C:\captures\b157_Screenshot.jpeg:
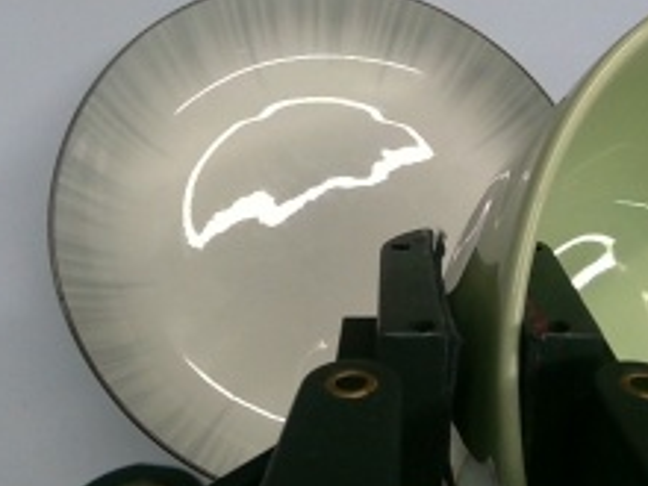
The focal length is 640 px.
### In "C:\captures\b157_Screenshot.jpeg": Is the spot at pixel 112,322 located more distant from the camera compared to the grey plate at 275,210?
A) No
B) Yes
A) No

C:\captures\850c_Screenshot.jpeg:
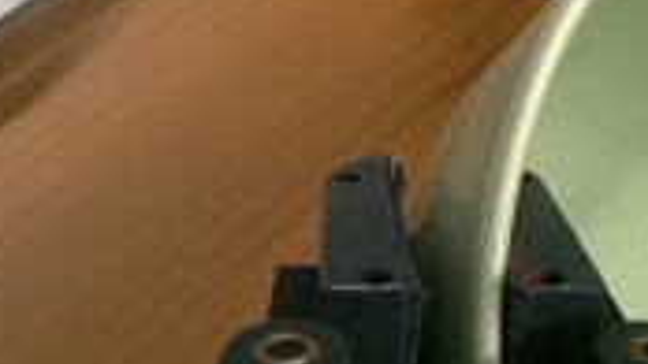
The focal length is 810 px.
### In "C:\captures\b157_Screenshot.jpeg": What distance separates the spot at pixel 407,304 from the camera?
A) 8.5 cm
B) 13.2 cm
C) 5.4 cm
A) 8.5 cm

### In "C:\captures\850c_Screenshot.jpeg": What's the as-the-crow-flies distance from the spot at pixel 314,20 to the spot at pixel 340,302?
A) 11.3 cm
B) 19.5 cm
B) 19.5 cm

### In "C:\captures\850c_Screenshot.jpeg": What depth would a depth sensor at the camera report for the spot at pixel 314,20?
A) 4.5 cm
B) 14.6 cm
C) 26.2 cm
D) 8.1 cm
C) 26.2 cm

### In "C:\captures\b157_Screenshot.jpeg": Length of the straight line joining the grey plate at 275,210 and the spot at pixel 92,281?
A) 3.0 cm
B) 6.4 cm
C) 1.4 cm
B) 6.4 cm

